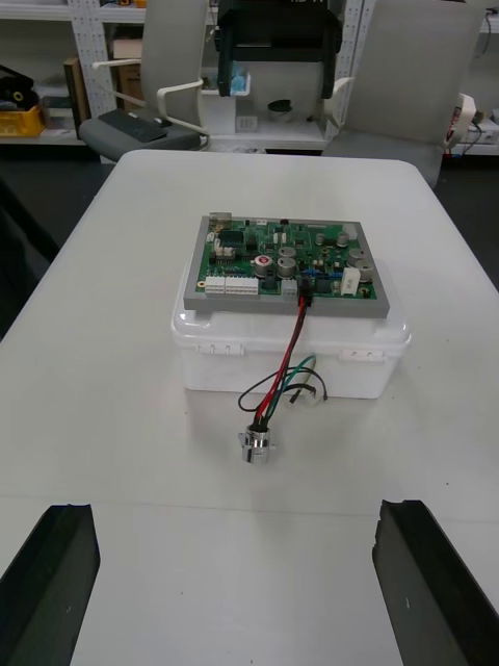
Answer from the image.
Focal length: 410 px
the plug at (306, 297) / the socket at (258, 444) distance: 0.146 m
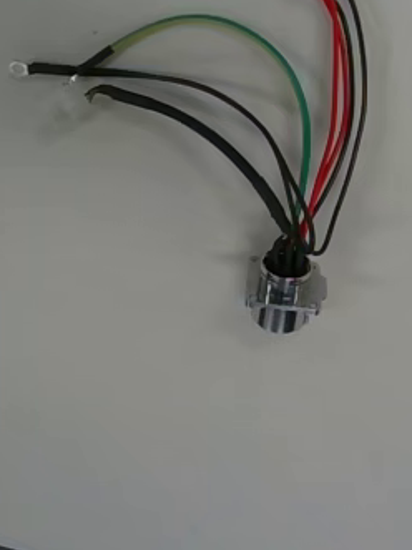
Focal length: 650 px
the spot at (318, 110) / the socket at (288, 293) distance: 0.080 m
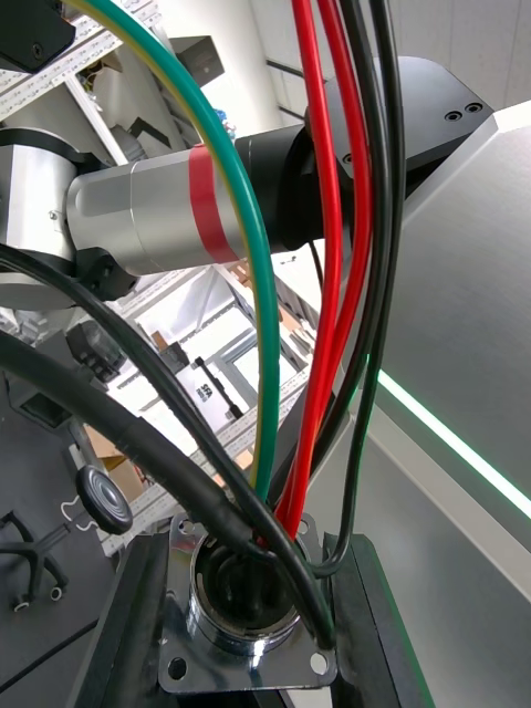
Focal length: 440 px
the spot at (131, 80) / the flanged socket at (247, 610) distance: 3.111 m
